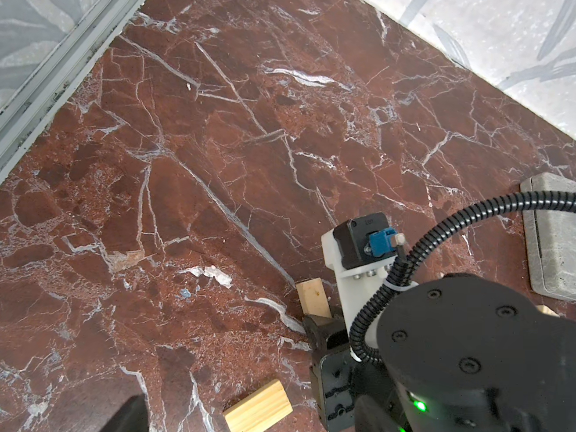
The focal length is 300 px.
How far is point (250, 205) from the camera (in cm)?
33.9
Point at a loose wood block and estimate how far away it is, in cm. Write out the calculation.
Location: (257, 412)
Edges: (230, 431), (286, 393)
Apparent size = sqrt((286 - 230)^2 + (431 - 393)^2) = 68 px
Physical size ≈ 6.1 cm
Distance from the camera = focal length * physical size / apparent size = 300 * 6.1 / 68 = 26.9 cm
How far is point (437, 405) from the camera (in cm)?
10.5
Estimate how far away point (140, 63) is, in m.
0.348
